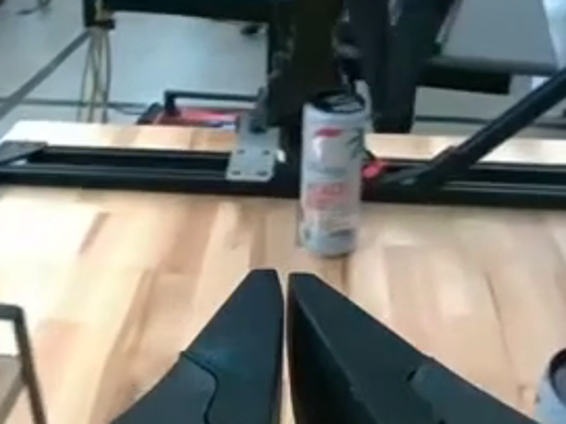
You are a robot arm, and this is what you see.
closer one (the surface at (182, 212), the surface at (134, 333)): The surface at (134, 333)
the surface at (374, 19) camera distance: 25.2 cm
sensor-to-surface at (397, 205) distance: 76.9 cm
the surface at (193, 13) distance to camera: 107.8 cm
the surface at (301, 234) camera depth: 68.7 cm
